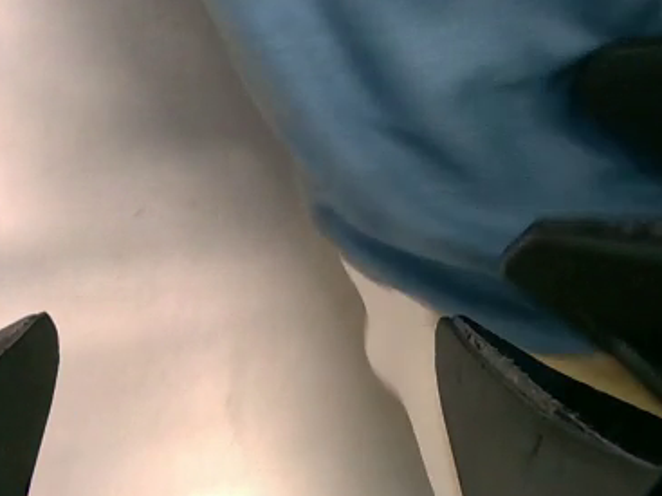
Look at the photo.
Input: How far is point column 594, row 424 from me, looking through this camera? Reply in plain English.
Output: The image puts point column 594, row 424 at a depth of 3.5 inches.
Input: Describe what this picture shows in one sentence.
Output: A close-up view shows blue fabric at the upper right beside a pale, softly lit surface, with dark gripper parts at the edges.
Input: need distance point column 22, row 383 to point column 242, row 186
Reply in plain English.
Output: A string stretched from point column 22, row 383 to point column 242, row 186 would measure 7.7 inches.
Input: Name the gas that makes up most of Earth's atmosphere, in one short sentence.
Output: Nitrogen makes up most of Earth's atmosphere.
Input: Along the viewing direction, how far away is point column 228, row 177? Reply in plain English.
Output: In this image, the depth of point column 228, row 177 is roughly 12.1 inches.
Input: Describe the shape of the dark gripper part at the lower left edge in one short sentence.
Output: It narrows upward to a blunt, slightly rounded tip.
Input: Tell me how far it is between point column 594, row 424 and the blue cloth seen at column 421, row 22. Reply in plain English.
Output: The real-world distance between point column 594, row 424 and the blue cloth seen at column 421, row 22 is approximately 3.3 inches.
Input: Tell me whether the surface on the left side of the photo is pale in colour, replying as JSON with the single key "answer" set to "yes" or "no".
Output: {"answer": "yes"}
